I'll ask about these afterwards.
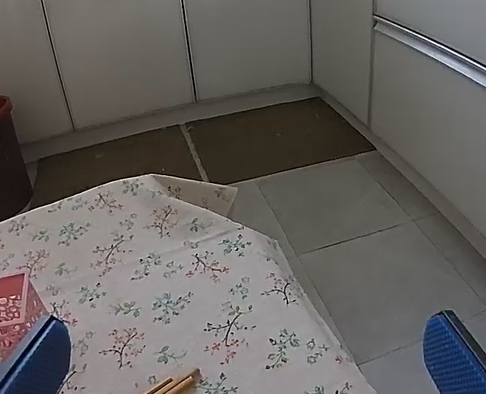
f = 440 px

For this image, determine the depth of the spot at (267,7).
1.27 m.
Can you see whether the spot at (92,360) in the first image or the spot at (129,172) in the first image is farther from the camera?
The spot at (129,172) in the first image.
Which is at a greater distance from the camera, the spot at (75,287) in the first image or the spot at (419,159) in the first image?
The spot at (419,159) in the first image.
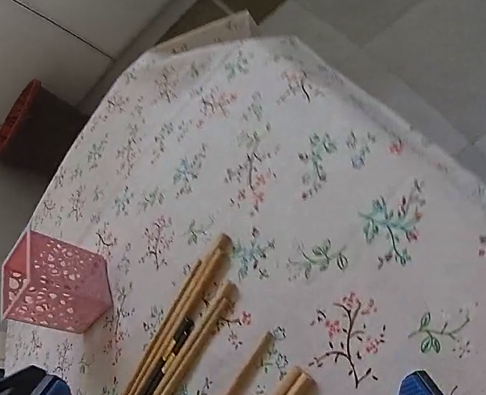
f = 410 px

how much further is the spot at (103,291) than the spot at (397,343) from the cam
0.20 m.
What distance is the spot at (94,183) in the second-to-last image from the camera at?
1.22 m.
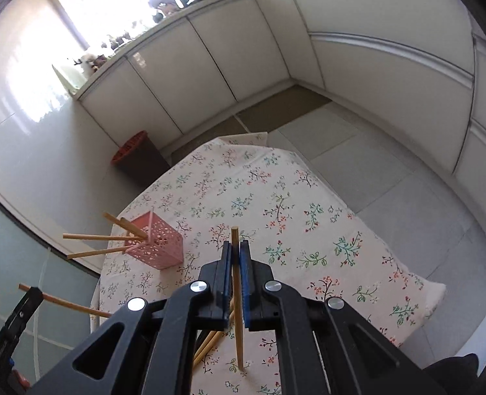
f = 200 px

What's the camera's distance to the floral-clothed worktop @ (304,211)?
0.33 m.
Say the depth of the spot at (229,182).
0.45 m.
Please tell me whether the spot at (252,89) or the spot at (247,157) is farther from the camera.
The spot at (252,89).
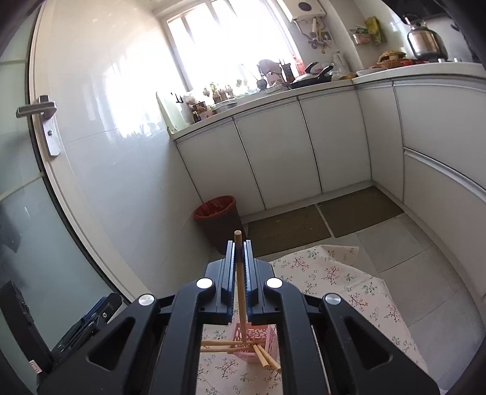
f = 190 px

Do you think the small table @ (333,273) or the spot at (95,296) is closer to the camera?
The spot at (95,296).
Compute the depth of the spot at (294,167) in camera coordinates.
1.11 m.
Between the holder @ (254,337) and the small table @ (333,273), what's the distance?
0.27 m.
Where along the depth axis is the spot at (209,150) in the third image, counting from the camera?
0.55 m.
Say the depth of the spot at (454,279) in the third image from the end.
0.20 m.
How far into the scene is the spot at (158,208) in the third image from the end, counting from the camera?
0.41 m.
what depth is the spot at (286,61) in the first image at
1.40 m.
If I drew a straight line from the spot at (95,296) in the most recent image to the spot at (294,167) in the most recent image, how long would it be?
1.15 m.
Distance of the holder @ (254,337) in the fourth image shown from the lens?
0.31 m.
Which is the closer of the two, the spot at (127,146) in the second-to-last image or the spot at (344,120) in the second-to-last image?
The spot at (344,120) in the second-to-last image.
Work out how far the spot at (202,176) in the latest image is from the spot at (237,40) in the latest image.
1.36 m.
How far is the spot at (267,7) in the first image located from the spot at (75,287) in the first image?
1.05 m.
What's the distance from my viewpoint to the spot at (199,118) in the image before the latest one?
1.17 m.
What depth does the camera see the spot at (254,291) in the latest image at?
0.08 m.
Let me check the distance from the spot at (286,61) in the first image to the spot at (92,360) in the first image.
1.18 m.
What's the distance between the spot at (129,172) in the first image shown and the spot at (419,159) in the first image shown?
0.79 m.
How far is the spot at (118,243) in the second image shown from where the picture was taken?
0.43 m.
